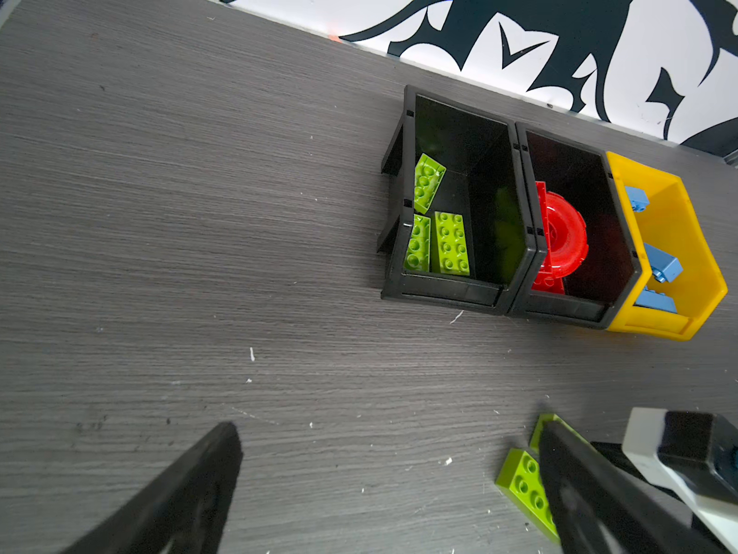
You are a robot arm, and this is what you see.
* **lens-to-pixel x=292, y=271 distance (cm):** 28
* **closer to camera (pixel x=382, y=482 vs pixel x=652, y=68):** pixel x=382, y=482
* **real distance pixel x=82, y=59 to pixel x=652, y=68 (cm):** 75
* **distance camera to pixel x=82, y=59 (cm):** 30
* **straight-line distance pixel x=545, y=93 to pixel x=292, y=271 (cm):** 52
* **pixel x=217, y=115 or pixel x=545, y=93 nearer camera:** pixel x=217, y=115
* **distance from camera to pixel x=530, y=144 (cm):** 32
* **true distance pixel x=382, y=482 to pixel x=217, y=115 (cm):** 35
